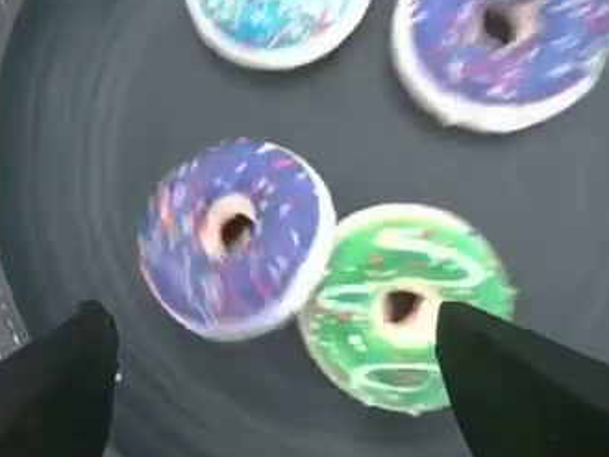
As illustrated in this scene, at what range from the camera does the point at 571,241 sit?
160 millimetres

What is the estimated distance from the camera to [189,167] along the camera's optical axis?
150 mm

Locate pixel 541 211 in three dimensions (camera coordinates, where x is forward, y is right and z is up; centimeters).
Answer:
(16.1, 5.9, 0.4)

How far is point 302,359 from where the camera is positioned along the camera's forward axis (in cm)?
16.2

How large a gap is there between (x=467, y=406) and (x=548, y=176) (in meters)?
0.081

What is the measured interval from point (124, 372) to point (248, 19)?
0.320 feet

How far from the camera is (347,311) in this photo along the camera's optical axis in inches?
5.77

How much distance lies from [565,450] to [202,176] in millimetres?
99

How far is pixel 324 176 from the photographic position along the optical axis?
16.4cm

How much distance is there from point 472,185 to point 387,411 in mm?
62

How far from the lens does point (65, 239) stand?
15.8cm

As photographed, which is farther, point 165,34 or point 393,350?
point 165,34

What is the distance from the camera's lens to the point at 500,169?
0.162 m

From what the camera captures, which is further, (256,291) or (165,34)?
(165,34)

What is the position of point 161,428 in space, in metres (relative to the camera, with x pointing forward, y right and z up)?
(0.152, -0.037, -0.052)

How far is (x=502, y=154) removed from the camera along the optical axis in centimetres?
16.2

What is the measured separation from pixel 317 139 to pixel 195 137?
0.034 metres

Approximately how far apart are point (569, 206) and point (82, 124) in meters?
0.130

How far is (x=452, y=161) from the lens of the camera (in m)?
0.163

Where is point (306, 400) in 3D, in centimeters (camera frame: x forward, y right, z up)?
(16.0, 0.0, -4.5)
